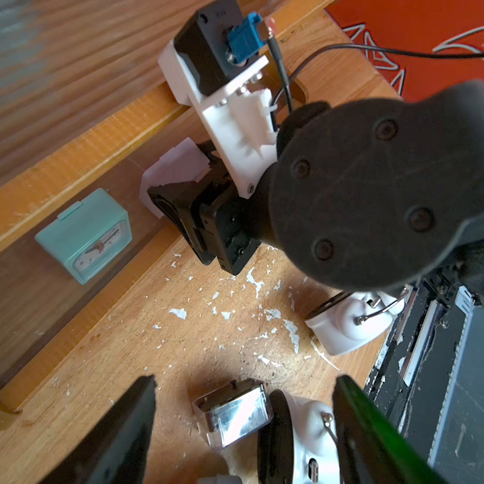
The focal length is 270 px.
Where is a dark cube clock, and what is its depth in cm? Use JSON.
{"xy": [233, 412], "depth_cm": 22.3}
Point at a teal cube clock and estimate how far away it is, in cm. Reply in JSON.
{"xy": [88, 234], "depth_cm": 20.5}
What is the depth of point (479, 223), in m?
0.076
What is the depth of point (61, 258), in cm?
19.3
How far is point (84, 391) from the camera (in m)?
0.237
